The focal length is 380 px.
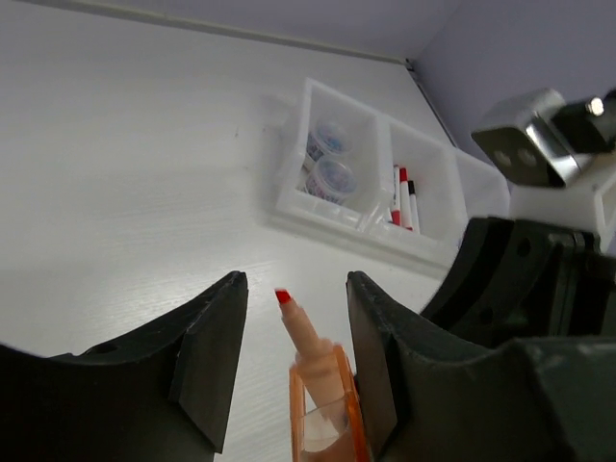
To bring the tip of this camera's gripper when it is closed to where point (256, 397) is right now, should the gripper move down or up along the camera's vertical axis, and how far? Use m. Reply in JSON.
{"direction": "down", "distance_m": 0.132}

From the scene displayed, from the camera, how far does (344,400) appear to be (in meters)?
0.145

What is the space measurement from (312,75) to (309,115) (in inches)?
8.68

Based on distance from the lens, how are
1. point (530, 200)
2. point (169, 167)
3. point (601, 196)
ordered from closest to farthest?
point (601, 196)
point (530, 200)
point (169, 167)

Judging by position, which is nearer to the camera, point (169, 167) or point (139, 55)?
point (169, 167)

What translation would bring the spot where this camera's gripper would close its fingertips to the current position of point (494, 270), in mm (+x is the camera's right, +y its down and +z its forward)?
(93, 0, 29)

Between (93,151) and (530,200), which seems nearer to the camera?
(530,200)

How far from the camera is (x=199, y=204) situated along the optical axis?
41.2 centimetres

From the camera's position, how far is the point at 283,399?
0.355m

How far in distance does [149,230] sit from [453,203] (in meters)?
0.379

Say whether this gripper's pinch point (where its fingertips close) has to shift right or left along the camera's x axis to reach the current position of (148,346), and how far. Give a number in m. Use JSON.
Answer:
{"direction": "left", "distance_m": 0.026}

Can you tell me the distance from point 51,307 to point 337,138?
1.191 ft

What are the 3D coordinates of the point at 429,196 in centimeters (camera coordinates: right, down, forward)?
(17.6, -5.9, 55.8)

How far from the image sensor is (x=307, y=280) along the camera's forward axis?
0.431 m

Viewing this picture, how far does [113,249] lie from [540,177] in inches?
13.39

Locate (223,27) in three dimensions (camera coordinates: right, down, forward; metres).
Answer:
(-0.137, -0.329, 0.588)

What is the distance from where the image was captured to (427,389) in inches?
2.00

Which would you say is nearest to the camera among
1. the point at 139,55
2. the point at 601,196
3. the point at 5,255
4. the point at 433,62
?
the point at 601,196

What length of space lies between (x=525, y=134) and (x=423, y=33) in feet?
2.470

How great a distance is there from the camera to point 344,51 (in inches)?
28.56

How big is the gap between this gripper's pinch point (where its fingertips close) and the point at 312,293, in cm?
28.1

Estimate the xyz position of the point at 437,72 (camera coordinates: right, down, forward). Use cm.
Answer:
(27.6, -35.7, 81.6)

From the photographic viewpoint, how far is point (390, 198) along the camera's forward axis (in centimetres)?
45.2

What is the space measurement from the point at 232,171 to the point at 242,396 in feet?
0.827

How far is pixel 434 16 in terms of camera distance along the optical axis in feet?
2.486

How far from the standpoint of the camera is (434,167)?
1.853 ft

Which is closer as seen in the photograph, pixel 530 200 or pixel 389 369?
pixel 389 369
